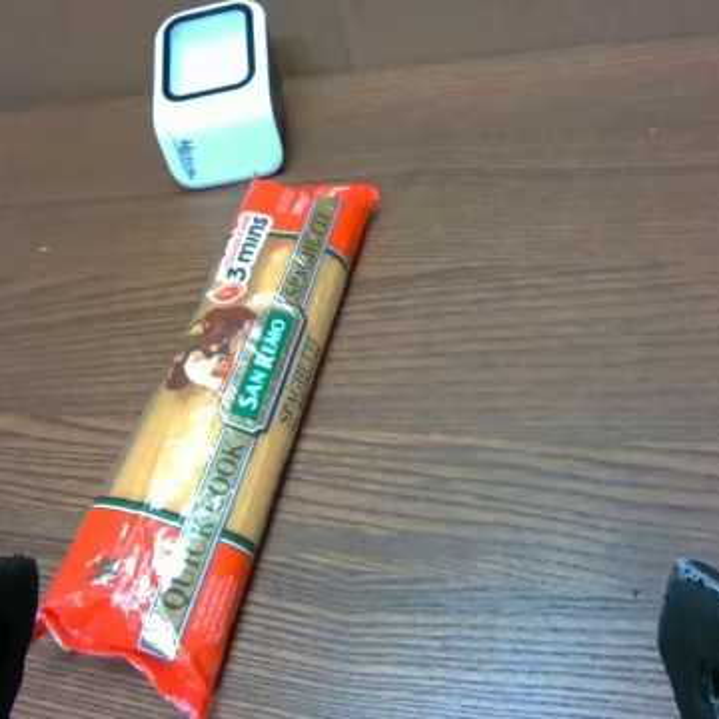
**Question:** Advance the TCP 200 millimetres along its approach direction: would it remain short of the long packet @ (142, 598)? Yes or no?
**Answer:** No

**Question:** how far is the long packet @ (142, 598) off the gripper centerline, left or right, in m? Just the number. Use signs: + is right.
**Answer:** -0.083

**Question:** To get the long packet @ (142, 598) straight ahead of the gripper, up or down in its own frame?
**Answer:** down

